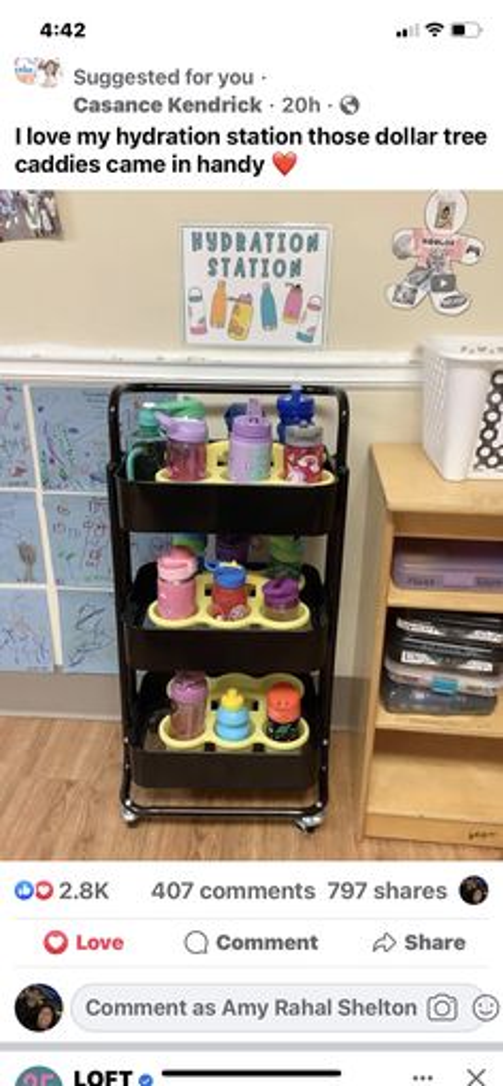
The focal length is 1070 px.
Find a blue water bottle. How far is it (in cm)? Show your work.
Pixel: (145, 446)
Opposite edges: (141, 478), (150, 403)
Apparent size = √((150 - 141)² + (478 - 403)²) = 76 px
Real size ≈ 14.0 cm
Depth = focal length × real size / apparent size = 1070 × 14.0 / 76 = 197.1 cm
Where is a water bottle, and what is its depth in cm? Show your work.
Pixel: (250, 446)
Opposite edges: (246, 482), (254, 401)
Apparent size = √((254 - 246)² + (482 - 401)²) = 81 px
Real size ≈ 14.8 cm
Depth = focal length × real size / apparent size = 1070 × 14.8 / 81 = 195.5 cm
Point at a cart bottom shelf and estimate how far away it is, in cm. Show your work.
Pixel: (214, 759)
Opposite edges: (128, 744), (318, 765)
Apparent size = √((318 - 128)² + (765 - 744)²) = 191 px
Real size ≈ 38.5 cm
Depth = focal length × real size / apparent size = 1070 × 38.5 / 191 = 215.7 cm
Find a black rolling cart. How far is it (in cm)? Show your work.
Pixel: (226, 646)
Opposite edges: (222, 816), (231, 386)
Apparent size = √((231 - 222)² + (816 - 386)²) = 430 px
Real size ≈ 82.6 cm
Depth = focal length × real size / apparent size = 1070 × 82.6 / 430 = 205.5 cm
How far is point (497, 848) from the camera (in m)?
2.20
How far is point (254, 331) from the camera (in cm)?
213.5
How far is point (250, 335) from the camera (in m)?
2.14
